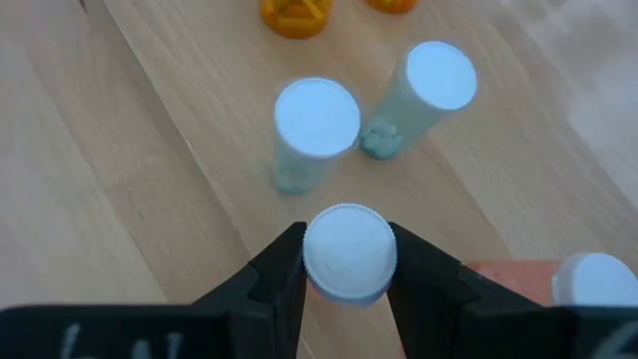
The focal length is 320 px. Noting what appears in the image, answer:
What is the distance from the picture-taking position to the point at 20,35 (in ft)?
0.637

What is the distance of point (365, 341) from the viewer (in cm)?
14.1

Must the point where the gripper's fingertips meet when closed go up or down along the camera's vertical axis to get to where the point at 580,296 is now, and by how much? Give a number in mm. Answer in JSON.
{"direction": "down", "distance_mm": 18}

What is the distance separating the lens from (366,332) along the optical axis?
14.2cm

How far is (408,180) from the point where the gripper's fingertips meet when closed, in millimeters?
68

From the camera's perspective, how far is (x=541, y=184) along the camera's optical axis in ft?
0.584

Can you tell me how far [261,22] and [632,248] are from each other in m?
0.239

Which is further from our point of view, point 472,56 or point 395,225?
point 472,56

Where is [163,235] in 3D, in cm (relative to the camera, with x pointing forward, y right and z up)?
(18.0, -8.6, -3.2)

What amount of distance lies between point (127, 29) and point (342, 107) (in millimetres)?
128

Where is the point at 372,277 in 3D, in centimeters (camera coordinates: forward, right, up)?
(8.2, 1.4, -2.5)

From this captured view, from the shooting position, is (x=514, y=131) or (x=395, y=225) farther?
(x=514, y=131)

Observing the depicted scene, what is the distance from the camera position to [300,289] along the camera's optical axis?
0.080 m

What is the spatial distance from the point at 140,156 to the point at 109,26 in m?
0.091

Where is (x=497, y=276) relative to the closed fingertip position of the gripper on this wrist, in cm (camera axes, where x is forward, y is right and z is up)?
(2.3, 6.4, -2.2)

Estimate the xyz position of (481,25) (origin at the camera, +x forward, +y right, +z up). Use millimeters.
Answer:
(200, 103, 96)

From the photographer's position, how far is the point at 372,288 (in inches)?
3.20

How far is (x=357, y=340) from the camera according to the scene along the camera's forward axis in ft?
0.461

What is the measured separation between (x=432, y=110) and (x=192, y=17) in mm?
133

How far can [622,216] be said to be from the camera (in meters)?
0.182

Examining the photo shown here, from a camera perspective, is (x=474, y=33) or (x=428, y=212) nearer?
(x=428, y=212)

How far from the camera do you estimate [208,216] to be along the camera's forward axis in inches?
7.35

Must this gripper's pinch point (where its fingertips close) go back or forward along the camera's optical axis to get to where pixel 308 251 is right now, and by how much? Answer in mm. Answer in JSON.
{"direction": "back", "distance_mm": 23}

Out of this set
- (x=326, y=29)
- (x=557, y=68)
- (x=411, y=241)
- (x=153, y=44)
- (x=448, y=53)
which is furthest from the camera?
(x=557, y=68)

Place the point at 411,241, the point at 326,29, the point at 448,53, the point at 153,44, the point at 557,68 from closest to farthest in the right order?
the point at 411,241, the point at 448,53, the point at 153,44, the point at 326,29, the point at 557,68

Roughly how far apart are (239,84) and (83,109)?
0.342ft

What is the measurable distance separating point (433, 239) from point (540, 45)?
221 millimetres
